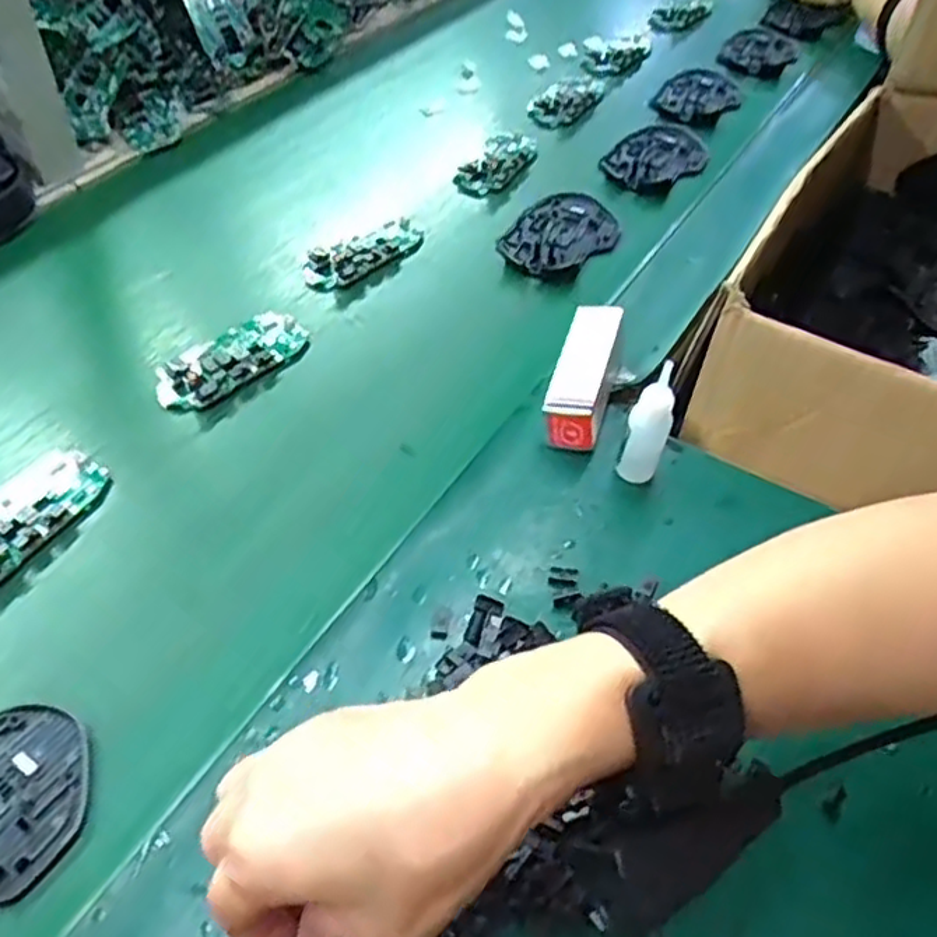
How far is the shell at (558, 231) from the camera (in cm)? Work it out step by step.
Opposite edges: (506, 264), (604, 207)
Actual span ≈ 8.7 cm
Span in pixels = √((604 − 506)² + (264 − 207)²) = 113 px
Focal length ≈ 830 px
Distance from the camera = focal length × actual span / span in pixels = 830 × 8.7 / 113 = 63.9 cm
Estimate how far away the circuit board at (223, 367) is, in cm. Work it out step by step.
Opposite edges: (158, 403), (300, 325)
Actual span ≈ 10.0 cm
Span in pixels = √((300 − 158)² + (403 − 325)²) = 162 px
Distance from the camera = focal length × actual span / span in pixels = 830 × 10.0 / 162 = 51.2 cm
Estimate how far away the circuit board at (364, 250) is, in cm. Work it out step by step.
Opposite edges: (304, 278), (424, 234)
Actual span ≈ 9.3 cm
Span in pixels = √((424 − 304)² + (278 − 234)²) = 128 px
Distance from the camera = focal length × actual span / span in pixels = 830 × 9.3 / 128 = 60.3 cm
